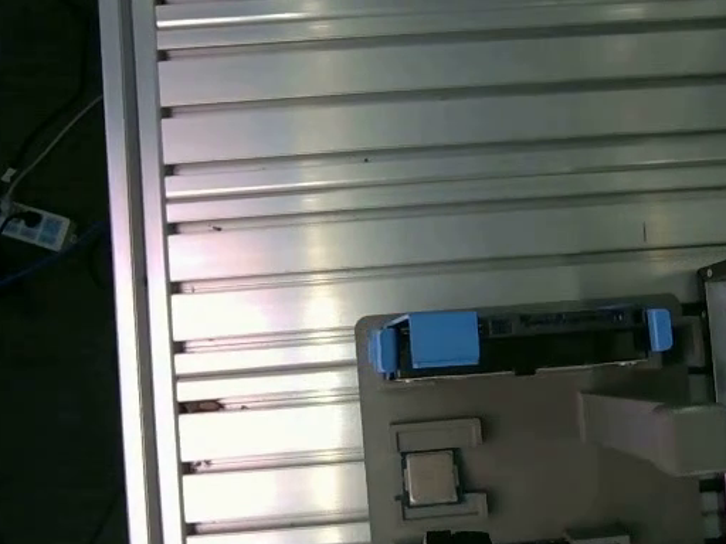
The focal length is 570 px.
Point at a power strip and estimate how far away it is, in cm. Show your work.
Pixel: (50, 234)
Edge pixels: (13, 239), (23, 205)
Apparent size = sqrt((23 - 13)^2 + (239 - 205)^2) = 35 px
Physical size ≈ 7.5 cm
Depth = focal length * physical size / apparent size = 570 * 7.5 / 35 = 122.1 cm
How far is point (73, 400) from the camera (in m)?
1.18
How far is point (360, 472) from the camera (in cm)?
37.2
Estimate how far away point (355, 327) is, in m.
0.37
